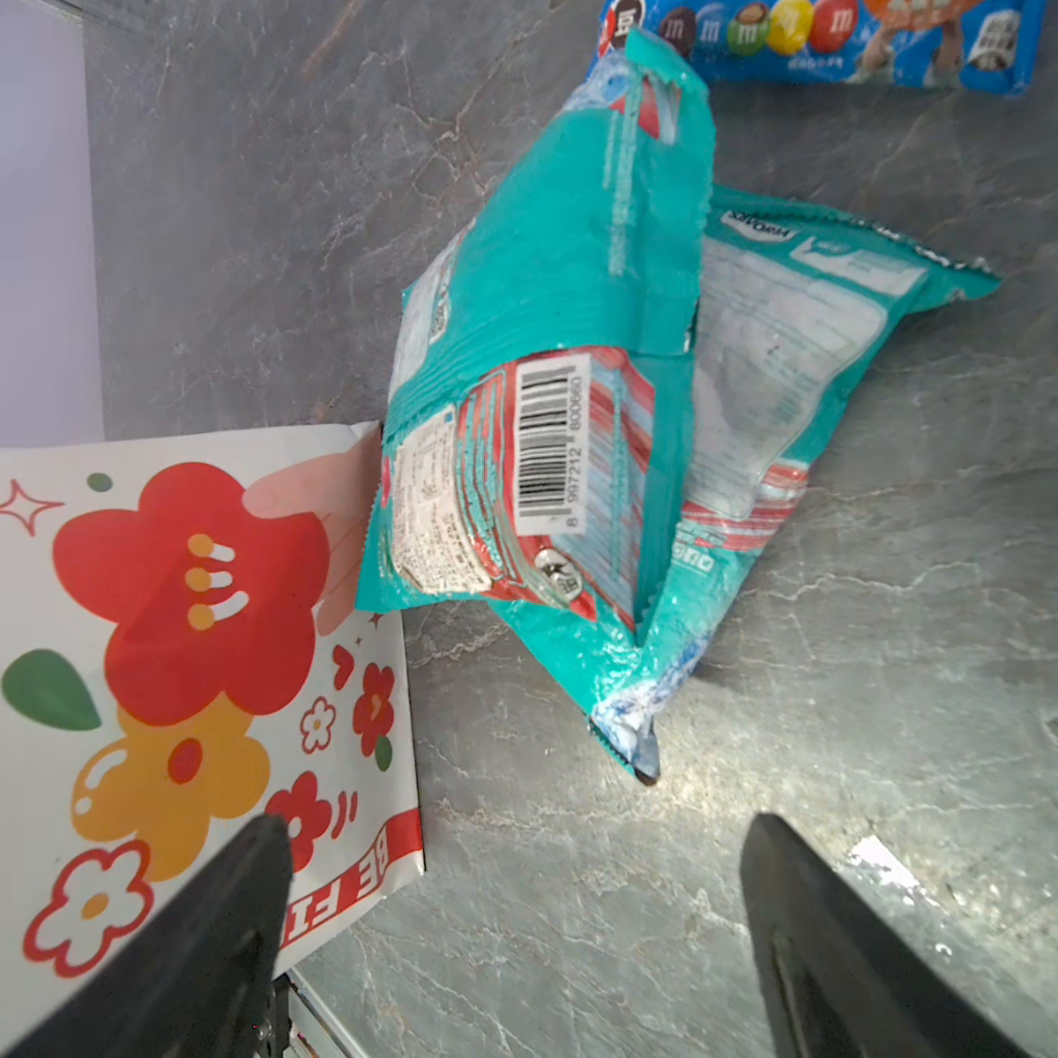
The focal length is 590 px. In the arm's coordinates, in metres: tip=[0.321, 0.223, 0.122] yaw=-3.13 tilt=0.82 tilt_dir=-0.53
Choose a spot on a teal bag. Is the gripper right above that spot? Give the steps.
Teal bag: pixel (536, 443)
Where the gripper would land: (760, 666)
Gap right in the picture ≈ -0.023 m
Gap up in the picture ≈ 0.061 m
Picture right, in the arm's axes = (cos(yaw), sin(yaw)) = (cos(-3.13), sin(-3.13)) = (-1.000, -0.012)
Picture up, in the arm's axes = (-sin(yaw), cos(yaw)) = (0.012, -1.000)
Move = gap right × picture right + gap up × picture up = -0.023 × (-1.000, -0.012) + 0.061 × (0.012, -1.000) = (0.024, -0.061) m
New position = tip + move = (0.321, 0.223) + (0.024, -0.061) = (0.345, 0.162) m
Distance to move = √(0.024² + (-0.061)²) = 0.066 m
Lined up (within 0.02 m)? 0.066 ≥ 0.02, so no
